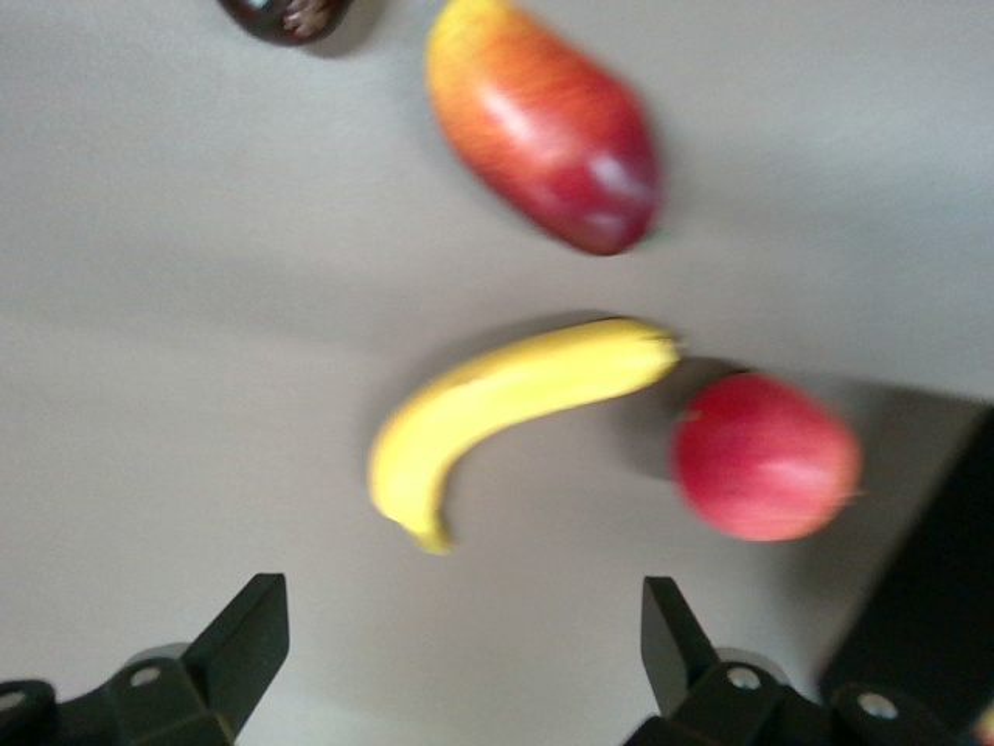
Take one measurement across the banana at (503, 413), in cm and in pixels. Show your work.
Actual size ~ 17.0 cm
Edge pixels: (382, 512), (622, 317)
Size in the image = sqrt((622 - 382)**2 + (512 - 317)**2) = 309 px
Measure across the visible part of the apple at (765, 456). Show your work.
Actual size ~ 7.5 cm
Edge pixels: (721, 530), (804, 393)
Size in the image = sqrt((804 - 721)**2 + (530 - 393)**2) = 160 px
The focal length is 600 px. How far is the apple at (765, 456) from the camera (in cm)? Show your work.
Distance = focal length * actual size / size in the image = 600 * 7.5 / 160 = 28.1 cm
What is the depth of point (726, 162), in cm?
27.7
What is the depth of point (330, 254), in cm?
31.4
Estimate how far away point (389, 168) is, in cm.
29.4
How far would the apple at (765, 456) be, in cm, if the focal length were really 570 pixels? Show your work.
Distance = focal length * actual size / size in the image = 570 * 7.5 / 160 = 26.7 cm
